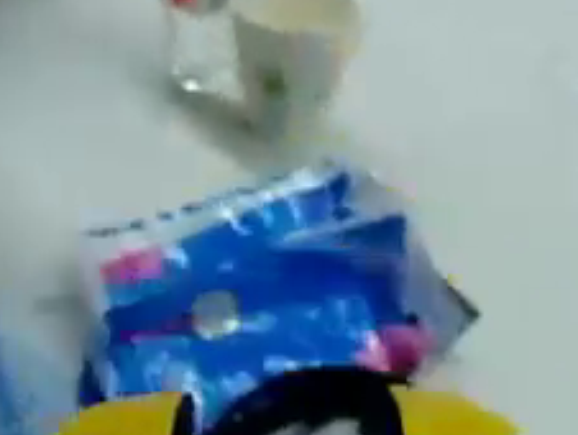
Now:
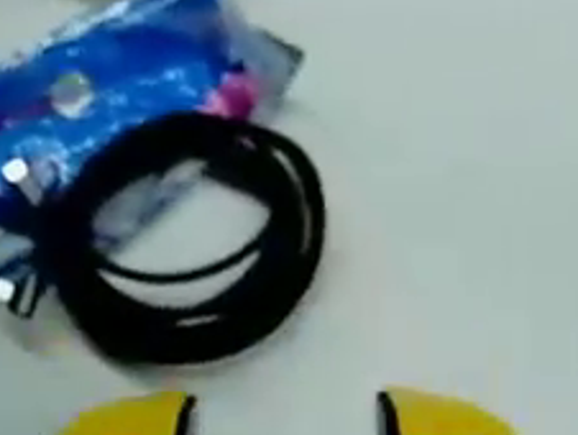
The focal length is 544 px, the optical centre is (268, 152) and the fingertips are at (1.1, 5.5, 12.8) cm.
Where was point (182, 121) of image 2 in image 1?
[340, 375]
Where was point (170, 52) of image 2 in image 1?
[333, 281]
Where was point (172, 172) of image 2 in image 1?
[323, 428]
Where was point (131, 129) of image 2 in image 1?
[282, 375]
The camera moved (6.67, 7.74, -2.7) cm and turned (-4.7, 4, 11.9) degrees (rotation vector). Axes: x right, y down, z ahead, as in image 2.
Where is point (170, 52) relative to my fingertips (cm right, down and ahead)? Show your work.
In image 1: (333, 281)
Lens distortion: small
With the camera's turn undone = (333, 281) rotated by (4.7, -4, -11.9) degrees = (314, 222)
Shift in y = 222 - 52 = 170 px
Pixels from centre = 222 - 152 = 70 px
Depth = (focal length × move down - pixels from centre × move ahead) / shift = (544 × 7.74 - 70 × (-2.7)) / 170 = (4210.56 - (-189)) / 170 = 4399.56 / 170 = 25.9 cm
Right of the camera ≈ -4.8 cm
Down from the camera ≈ -4.9 cm
Offset = (right, down, depth) - fingertips = (-4.8, -4.9, 25.9) - (1.1, 5.5, 12.8) = (-5.9, -10.4, 13.1) cm
Between the fingers? no
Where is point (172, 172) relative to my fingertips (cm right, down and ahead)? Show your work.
In image 1: (323, 428)
Lens distortion: too large to triangulate
Estimated depth ≈ 22.4 cm
Right of the camera = (x - centre x) × depth / focal length = (172 - 268) × 22.4 / 544 = -4.0 cm
Down from the camera = (y - centre y) × depth / focal length = (172 - 152) × 22.4 / 544 = 0.8 cm
Offset = (right, down, depth) - fingertips = (-4.0, 0.8, 22.4) - (1.1, 5.5, 12.8) = (-5.1, -4.7, 9.6) cm
Between the fingers? no
